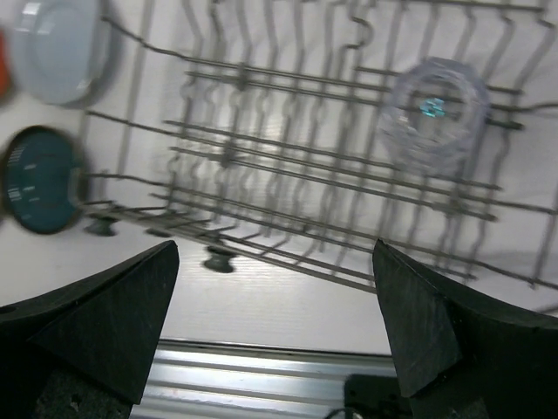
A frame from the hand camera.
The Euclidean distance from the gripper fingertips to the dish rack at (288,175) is 0.212 metres.
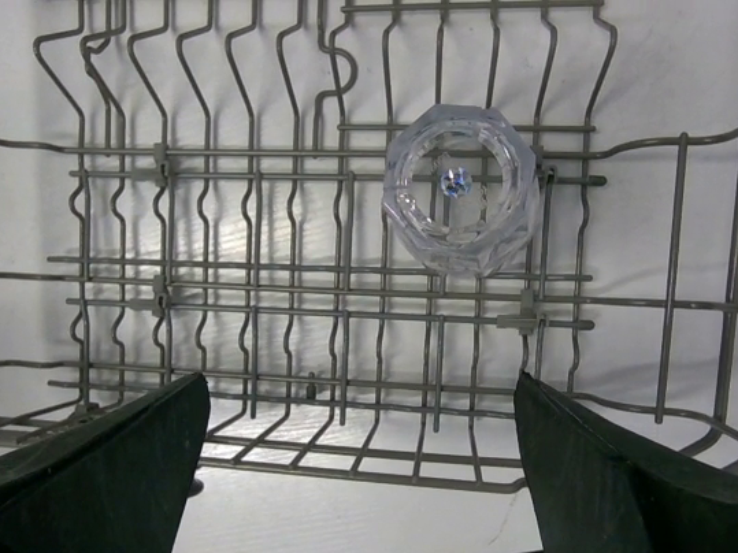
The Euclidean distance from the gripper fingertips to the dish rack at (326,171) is 0.218 metres.
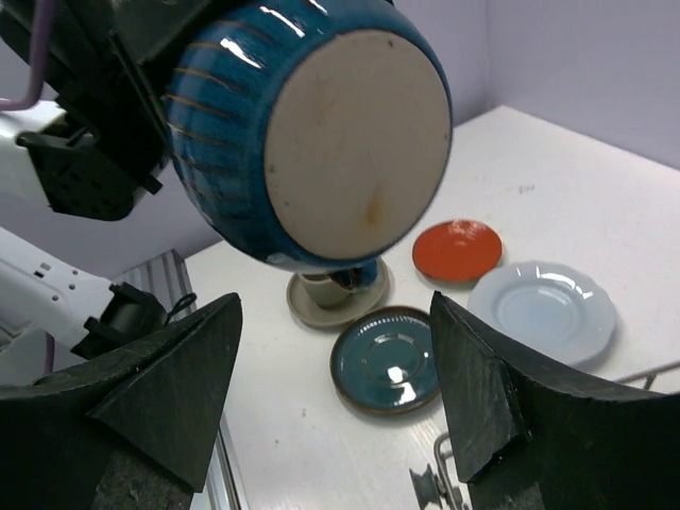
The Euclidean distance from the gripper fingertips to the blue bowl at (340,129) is 0.066 metres.
